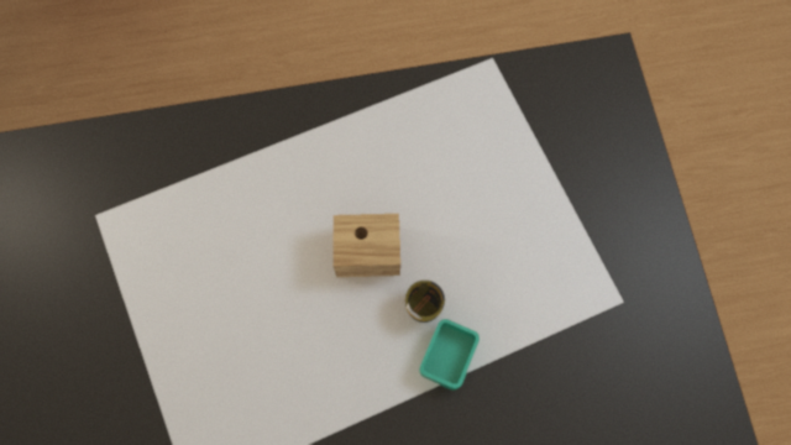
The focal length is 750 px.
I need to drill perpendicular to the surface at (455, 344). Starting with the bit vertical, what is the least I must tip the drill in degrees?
0
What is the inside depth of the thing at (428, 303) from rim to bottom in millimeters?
37
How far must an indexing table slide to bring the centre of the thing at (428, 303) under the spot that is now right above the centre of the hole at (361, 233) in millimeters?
111
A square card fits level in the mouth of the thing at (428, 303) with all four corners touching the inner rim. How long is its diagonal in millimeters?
43
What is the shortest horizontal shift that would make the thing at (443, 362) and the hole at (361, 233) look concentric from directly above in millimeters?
178
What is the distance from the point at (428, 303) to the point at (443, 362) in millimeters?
76
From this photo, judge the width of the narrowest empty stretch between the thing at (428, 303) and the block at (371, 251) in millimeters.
25
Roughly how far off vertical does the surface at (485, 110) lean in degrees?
90
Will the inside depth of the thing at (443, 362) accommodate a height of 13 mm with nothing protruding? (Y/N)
Y.
